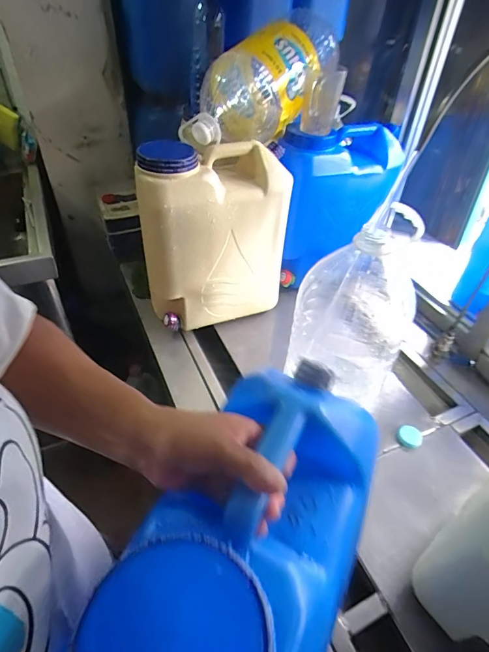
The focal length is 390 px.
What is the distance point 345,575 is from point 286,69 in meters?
0.86

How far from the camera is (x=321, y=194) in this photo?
2.962 feet

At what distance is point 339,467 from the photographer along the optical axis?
1.169ft

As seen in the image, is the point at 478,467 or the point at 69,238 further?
the point at 69,238

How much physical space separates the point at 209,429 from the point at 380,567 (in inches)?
20.22

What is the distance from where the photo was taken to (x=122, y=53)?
962 mm

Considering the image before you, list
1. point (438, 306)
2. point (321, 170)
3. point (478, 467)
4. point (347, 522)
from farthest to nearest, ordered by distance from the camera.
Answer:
point (438, 306) > point (321, 170) > point (478, 467) > point (347, 522)

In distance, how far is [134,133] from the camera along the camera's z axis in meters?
1.09

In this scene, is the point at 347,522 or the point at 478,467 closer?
the point at 347,522

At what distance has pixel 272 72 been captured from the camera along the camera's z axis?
2.573 feet

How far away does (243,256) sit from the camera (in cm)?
88.4

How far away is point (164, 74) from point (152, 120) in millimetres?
127

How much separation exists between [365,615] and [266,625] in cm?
44.8

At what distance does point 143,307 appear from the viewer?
106.4cm

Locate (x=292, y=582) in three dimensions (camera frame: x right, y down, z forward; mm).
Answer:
(34, 184, 281)

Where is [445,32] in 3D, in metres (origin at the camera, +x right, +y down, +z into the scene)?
(0.586, -0.854, 1.139)

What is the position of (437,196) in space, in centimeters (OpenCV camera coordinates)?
(61.4, -41.2, 124.6)

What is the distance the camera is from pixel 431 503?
69.3 cm

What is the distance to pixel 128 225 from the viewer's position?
3.651ft

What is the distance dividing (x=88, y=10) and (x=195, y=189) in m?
0.56

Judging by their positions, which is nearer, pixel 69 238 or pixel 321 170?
pixel 321 170

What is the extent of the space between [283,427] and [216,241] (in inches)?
22.19

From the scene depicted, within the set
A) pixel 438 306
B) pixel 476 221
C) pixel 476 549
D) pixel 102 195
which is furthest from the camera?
pixel 476 221
